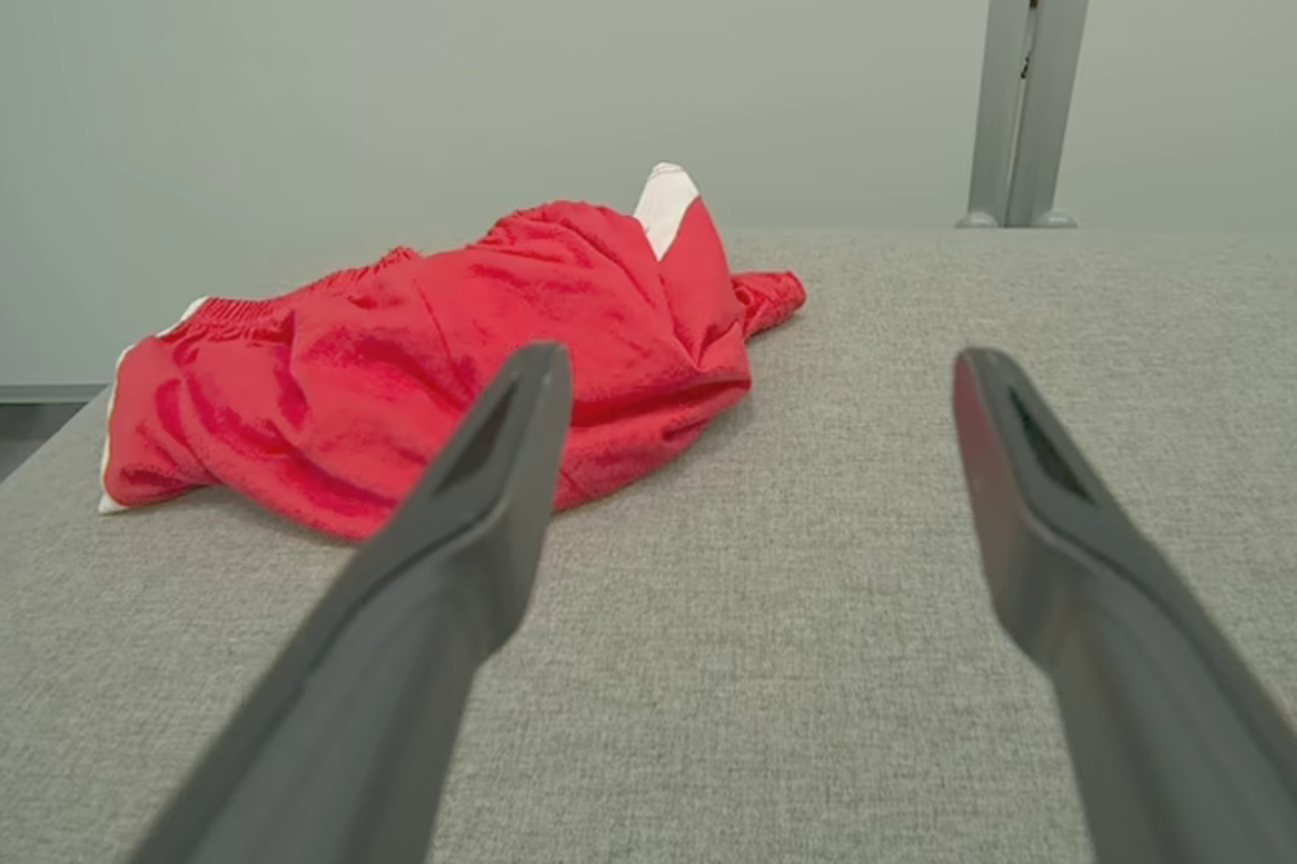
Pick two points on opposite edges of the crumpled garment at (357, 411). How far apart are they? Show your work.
Physical size ≈ 25.7 cm
Opposite edges: (101, 487), (798, 282)
Apparent size = √((798 − 101)² + (487 − 282)²) = 727 px
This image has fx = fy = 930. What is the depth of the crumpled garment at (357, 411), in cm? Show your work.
Distance from the camera = focal length × physical size / apparent size = 930 × 25.7 / 727 = 32.9 cm
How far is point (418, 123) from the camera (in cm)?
77.1
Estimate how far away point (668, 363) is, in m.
0.29
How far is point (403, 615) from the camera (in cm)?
7.2
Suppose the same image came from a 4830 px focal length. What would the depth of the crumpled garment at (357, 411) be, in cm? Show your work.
Distance from the camera = focal length × physical size / apparent size = 4830 × 25.7 / 727 = 170.7 cm
